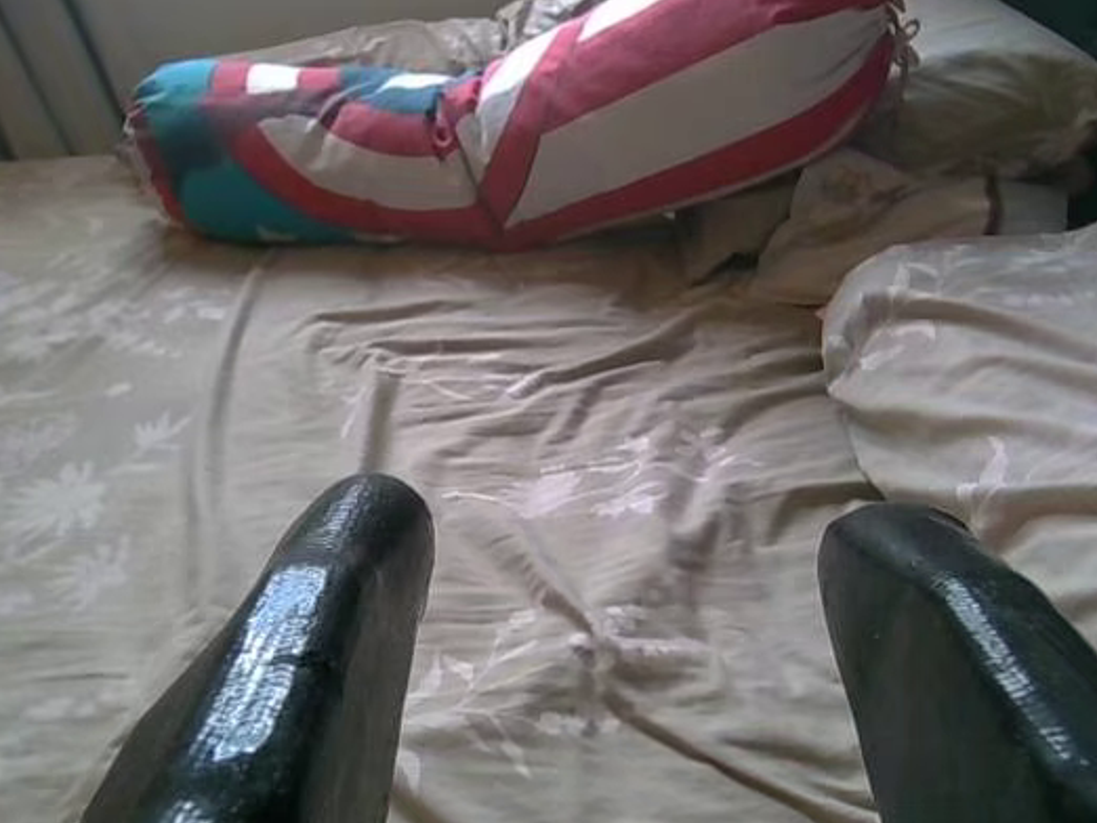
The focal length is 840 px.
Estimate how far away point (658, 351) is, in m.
0.698
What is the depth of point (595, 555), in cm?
51.2
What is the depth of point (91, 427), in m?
0.679
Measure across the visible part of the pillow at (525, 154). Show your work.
Physical size ≈ 17.7 cm
Edges: (508, 53), (541, 241)
Apparent size = √((541 - 508)² + (241 - 53)²) = 191 px
